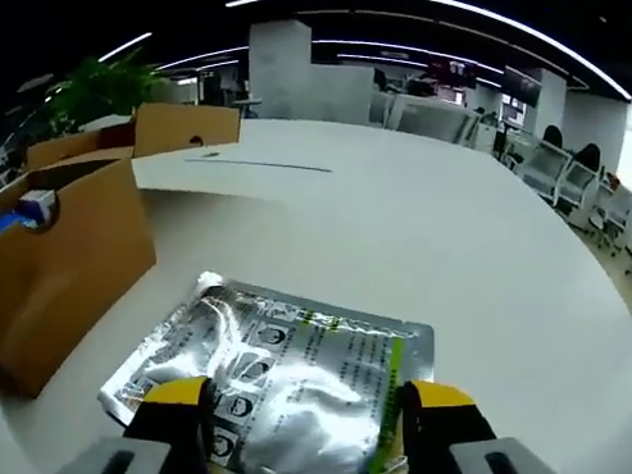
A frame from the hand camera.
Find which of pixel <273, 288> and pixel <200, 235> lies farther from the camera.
Pixel <200, 235>

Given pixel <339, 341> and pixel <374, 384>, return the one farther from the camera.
Pixel <339, 341>

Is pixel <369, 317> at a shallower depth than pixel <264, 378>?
No

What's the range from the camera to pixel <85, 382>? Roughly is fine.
Around 93 millimetres

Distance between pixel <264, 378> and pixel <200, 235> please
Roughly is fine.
Around 159 millimetres

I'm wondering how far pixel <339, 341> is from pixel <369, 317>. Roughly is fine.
Around 28 millimetres

